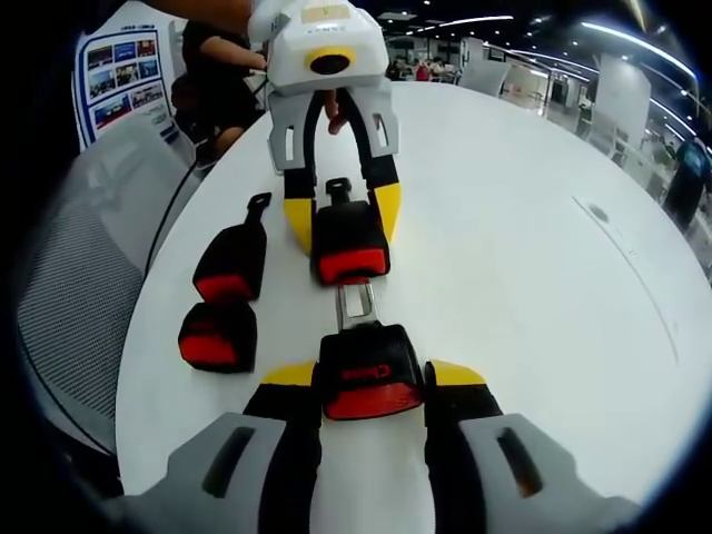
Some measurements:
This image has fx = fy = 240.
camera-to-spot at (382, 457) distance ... 91 mm
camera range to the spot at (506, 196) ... 238 mm
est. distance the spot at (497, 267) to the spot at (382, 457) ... 161 mm
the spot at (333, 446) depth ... 96 mm
